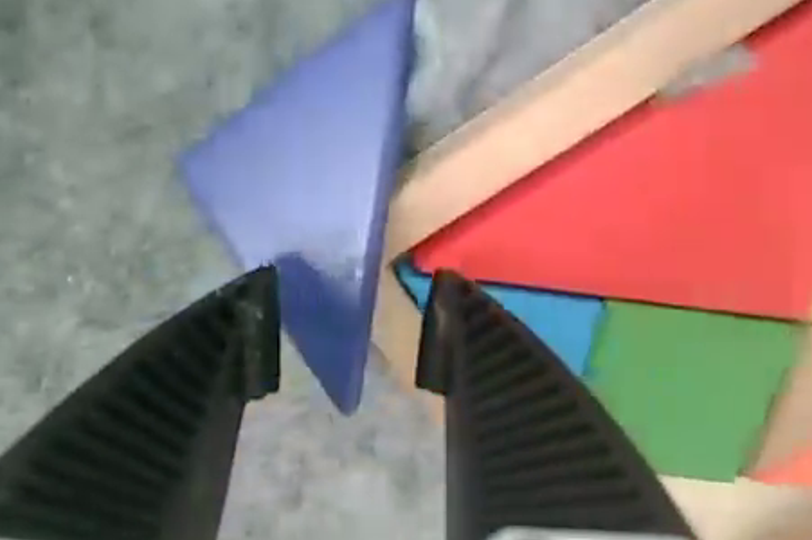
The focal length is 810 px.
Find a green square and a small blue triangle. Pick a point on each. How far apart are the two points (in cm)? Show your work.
Green square: pixel (688, 380), depth ≈ 14.1 cm
Small blue triangle: pixel (292, 179), depth ≈ 13.1 cm
Gap across the image ≈ 7.7 cm
Depth gap = 14.1 − 13.1 = 1.0 cm
Distance = √(gap across the image² + depth gap²) = √(7.7² + 1.0²) = 7.8 cm
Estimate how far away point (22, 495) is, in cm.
8.1
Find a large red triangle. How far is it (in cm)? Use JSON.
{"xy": [713, 200], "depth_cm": 12.8}
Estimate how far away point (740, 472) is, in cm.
15.1
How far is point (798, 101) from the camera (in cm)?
12.2
